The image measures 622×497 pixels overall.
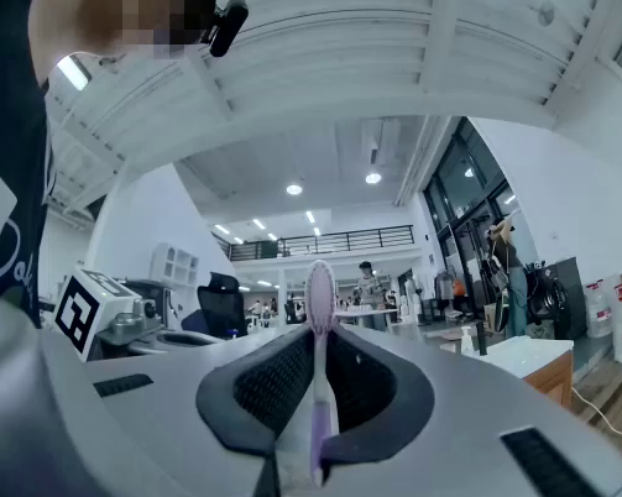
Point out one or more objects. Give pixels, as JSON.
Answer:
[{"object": "toothbrush", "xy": [318, 344]}]

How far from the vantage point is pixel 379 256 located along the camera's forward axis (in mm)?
6648

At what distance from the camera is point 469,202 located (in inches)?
142.76

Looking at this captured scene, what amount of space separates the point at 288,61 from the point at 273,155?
4.982 metres

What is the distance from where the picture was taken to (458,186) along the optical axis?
3.989 m

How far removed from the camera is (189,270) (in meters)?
3.531

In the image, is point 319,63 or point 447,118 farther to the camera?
point 447,118

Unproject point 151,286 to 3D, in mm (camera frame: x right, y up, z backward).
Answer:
(-1674, -422, -1632)

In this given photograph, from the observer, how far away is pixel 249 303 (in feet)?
25.170

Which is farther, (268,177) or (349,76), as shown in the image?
(268,177)

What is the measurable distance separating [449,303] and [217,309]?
598.1 cm

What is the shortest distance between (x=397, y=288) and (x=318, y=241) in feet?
12.751

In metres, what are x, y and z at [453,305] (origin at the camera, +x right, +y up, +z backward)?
(4.188, -1.783, -4.641)

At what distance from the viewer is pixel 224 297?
1605 mm

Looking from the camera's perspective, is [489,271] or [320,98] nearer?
[320,98]

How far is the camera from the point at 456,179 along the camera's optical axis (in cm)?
397.5

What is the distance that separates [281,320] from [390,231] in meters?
5.258

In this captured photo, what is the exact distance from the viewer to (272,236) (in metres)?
7.729
